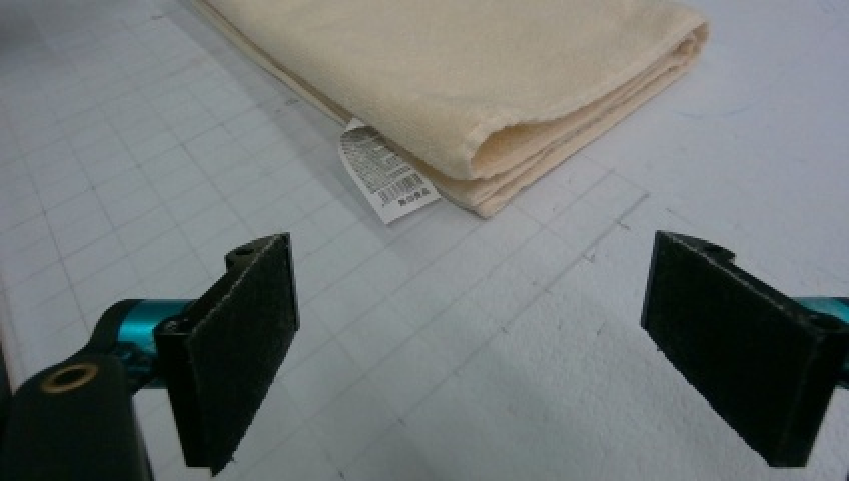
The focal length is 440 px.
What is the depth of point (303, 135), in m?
0.235
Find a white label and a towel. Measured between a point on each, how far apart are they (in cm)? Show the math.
White label: pixel (389, 181), depth ≈ 19.8 cm
Towel: pixel (471, 69), depth ≈ 21.7 cm
Gap across the image ≈ 7.1 cm
Depth gap = 21.7 − 19.8 = 1.9 cm
Distance = √(gap across the image² + depth gap²) = √(7.1² + 1.9²) = 7.3 cm
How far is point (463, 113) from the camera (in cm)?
17.2
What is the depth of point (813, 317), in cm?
6.4
